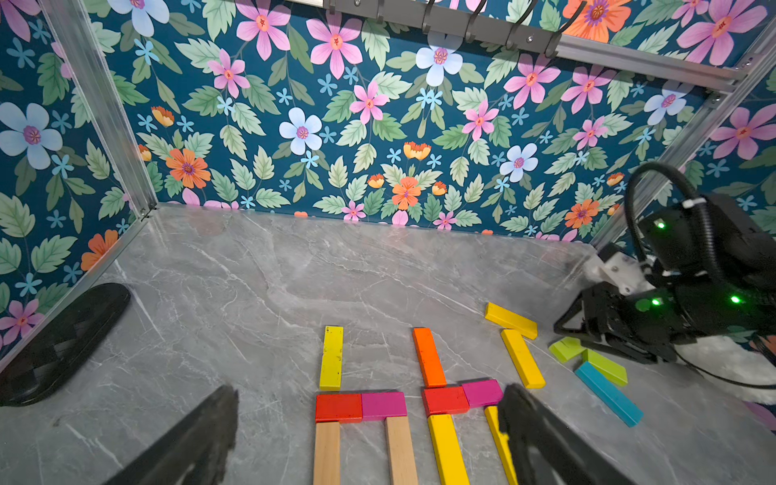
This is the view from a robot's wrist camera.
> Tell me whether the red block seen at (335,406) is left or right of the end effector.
Left!
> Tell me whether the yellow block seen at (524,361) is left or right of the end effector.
Right!
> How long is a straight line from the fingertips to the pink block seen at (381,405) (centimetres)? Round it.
The pink block seen at (381,405) is 31cm away.
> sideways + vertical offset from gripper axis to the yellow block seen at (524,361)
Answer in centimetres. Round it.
Shift 25cm right and 27cm down.
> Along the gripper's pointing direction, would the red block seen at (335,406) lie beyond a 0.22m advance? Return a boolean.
False
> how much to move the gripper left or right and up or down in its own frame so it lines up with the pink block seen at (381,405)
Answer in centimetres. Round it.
Move the gripper 1cm right and 26cm down.
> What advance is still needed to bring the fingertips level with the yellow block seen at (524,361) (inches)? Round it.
10in ahead.
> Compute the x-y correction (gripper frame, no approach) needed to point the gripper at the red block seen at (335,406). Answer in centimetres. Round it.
The gripper should go 5cm left and 25cm down.
